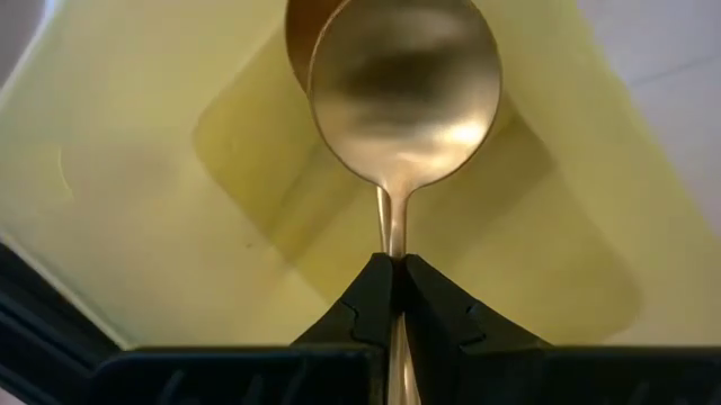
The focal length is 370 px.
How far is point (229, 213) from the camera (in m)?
0.155
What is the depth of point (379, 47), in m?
0.093
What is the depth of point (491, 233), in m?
0.136
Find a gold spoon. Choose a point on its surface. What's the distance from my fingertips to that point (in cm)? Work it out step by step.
Where the fingertips would meet: pixel (397, 269), depth ~ 11.0 cm
Gold spoon: pixel (403, 78), depth ~ 9.5 cm
Ahead = object depth - fingertip depth = 9.5 - 11.0 = -1.5 cm
Right of the fingertips ~ 0.0 cm
Down from the fingertips ~ -5.2 cm
Total distance = sqrt(ahead**2 + right**2 + down**2) = sqrt((-1.5)**2 + 0.0**2 + (-5.2)**2) = 5.4 cm
